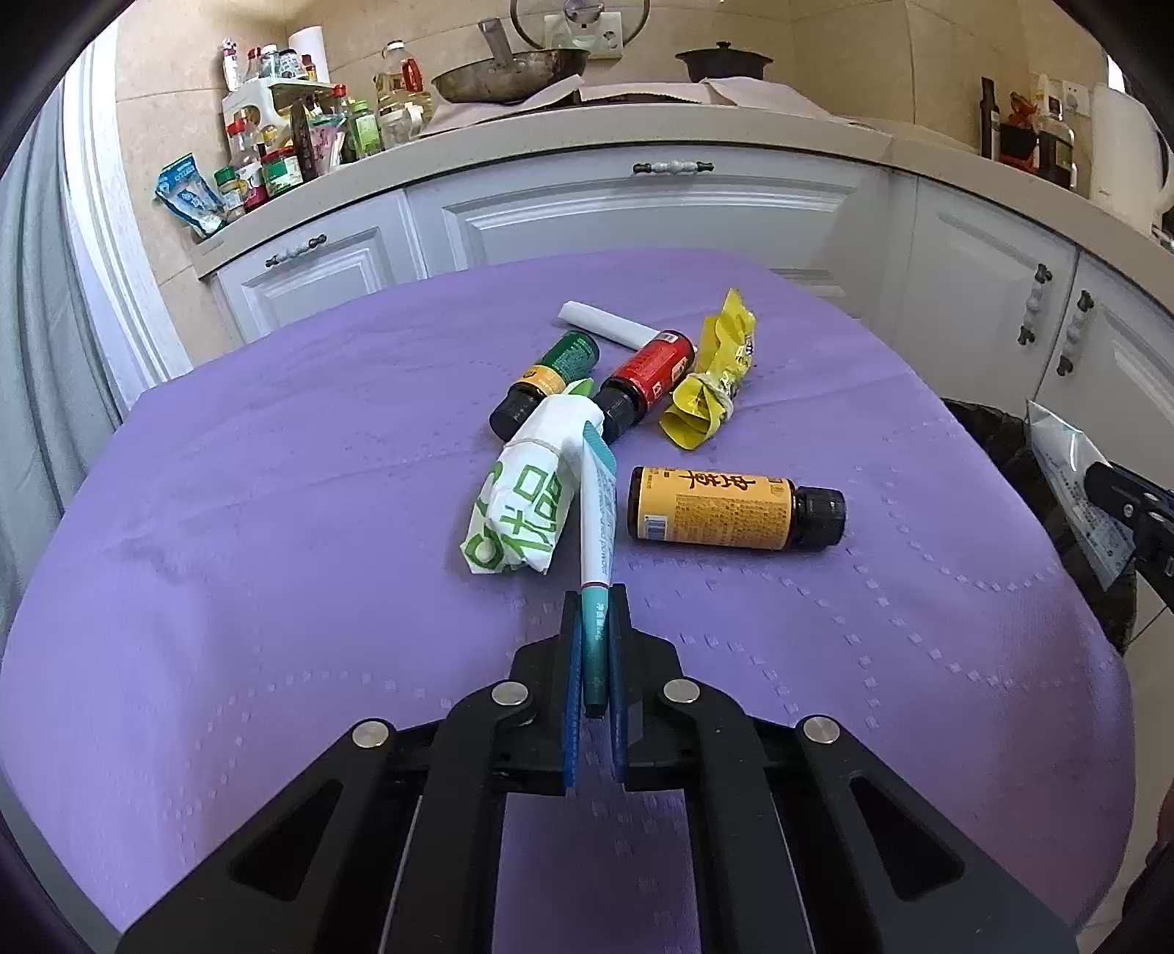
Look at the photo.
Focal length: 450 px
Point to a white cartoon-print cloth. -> Not in the image.
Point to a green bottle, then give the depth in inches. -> (547, 379), 7.7 inches
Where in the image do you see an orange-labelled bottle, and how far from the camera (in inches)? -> (709, 508), 5.2 inches
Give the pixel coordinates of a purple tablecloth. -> (257, 588)
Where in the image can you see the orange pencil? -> Not in this picture.
